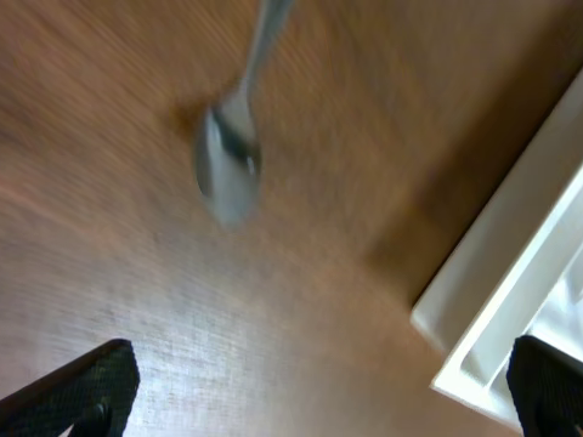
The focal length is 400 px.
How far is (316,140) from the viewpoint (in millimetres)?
159

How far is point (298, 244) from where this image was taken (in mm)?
175

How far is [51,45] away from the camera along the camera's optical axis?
0.103m

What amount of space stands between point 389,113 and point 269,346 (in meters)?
0.123

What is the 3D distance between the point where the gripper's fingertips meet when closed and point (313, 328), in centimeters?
11.3

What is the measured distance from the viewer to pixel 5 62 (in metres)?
0.099

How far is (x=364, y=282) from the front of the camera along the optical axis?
0.705ft

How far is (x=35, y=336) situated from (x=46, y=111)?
0.070 meters

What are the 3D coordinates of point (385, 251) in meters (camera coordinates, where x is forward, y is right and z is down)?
(0.215, 0.052, 0.018)

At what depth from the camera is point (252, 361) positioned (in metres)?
0.188

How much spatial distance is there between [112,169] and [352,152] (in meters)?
0.096

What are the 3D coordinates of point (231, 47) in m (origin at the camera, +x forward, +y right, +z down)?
(0.126, -0.019, -0.054)

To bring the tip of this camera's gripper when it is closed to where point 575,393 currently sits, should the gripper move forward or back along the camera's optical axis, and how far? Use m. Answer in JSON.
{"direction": "back", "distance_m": 0.028}

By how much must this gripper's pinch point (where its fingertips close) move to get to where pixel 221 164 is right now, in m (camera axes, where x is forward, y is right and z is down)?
(0.031, -0.029, -0.051)

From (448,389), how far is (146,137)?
0.200 m

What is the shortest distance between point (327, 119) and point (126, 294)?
9.8 centimetres

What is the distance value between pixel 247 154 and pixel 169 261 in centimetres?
4.8

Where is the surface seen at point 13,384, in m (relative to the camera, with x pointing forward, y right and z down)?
(0.131, -0.087, 0.052)

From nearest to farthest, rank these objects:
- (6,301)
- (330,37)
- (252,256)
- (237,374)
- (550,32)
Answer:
1. (6,301)
2. (330,37)
3. (252,256)
4. (237,374)
5. (550,32)

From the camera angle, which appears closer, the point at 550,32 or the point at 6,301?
the point at 6,301

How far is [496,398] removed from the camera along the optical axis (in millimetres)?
274

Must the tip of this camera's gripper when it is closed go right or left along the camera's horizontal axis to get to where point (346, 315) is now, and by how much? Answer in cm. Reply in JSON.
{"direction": "right", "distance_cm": 2.4}

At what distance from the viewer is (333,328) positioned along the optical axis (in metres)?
0.215

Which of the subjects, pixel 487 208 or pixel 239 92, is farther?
pixel 487 208

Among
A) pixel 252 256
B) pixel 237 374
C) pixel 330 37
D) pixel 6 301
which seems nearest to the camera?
pixel 6 301

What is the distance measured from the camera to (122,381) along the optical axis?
9.3 cm

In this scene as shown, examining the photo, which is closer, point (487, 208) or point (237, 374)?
point (237, 374)
